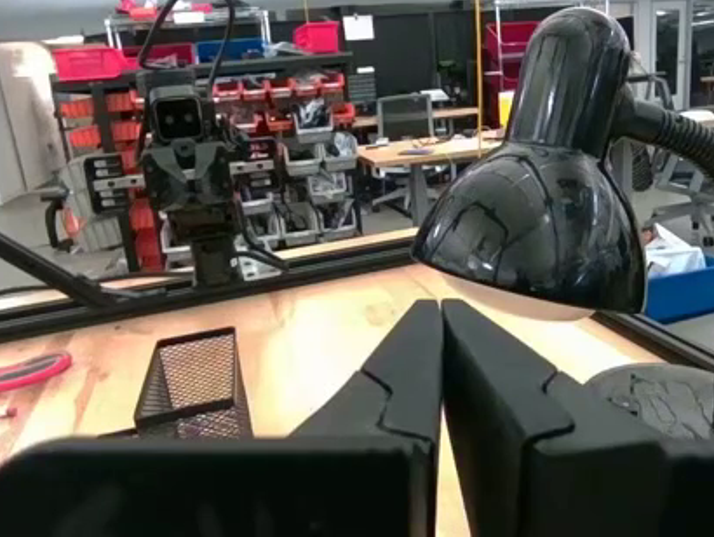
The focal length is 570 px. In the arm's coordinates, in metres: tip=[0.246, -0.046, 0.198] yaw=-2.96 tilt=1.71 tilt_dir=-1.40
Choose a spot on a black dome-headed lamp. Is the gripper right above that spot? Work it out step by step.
Black dome-headed lamp: pixel (528, 231)
Spot straight below the gripper: below the picture
Error right in the picture: about 0.053 m
Error up in the picture: about 0.148 m
Picture right, in the arm's axes = (cos(yaw), sin(yaw)) = (cos(-2.96), sin(-2.96)) = (-0.984, -0.181)
Picture up, in the arm's axes = (-sin(yaw), cos(yaw)) = (0.181, -0.984)
Move = error right * picture right + error up * picture up = 0.053 * (-0.984, -0.181) + 0.148 * (0.181, -0.984) = (-0.025, -0.155) m
Target = tip + move = (0.246, -0.046) + (-0.025, -0.155) = (0.221, -0.201) m
Length of the move = sqrt((-0.025)^2 + (-0.155)^2) = 0.157 m
Lined up (within 0.02 m)? 0.157 >= 0.02, so no
